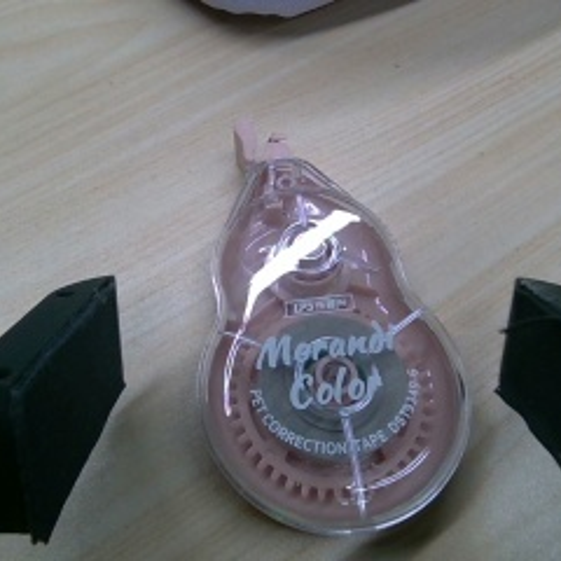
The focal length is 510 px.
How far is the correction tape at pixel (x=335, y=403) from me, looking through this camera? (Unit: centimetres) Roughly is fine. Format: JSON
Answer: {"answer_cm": 9}
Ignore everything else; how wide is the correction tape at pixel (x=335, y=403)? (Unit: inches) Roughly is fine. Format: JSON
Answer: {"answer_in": 2}
